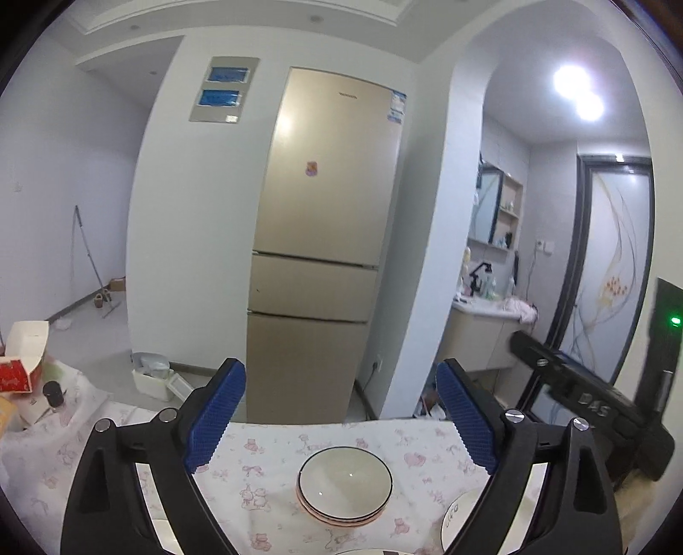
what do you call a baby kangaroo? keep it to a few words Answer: a joey
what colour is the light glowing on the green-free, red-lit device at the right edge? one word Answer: green
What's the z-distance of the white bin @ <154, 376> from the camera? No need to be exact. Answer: 4 feet
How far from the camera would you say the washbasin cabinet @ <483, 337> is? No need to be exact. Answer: 5 feet
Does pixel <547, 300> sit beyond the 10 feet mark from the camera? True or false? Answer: False
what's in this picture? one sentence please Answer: a robot gripper with blue-padded fingers is over a table with a patterned cloth and some dishes, with a tall fridge against the wall behind and a washbasin area off to the right.
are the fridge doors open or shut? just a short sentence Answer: the fridge doors are all shut.
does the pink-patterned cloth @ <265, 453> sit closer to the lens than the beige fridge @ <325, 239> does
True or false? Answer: True
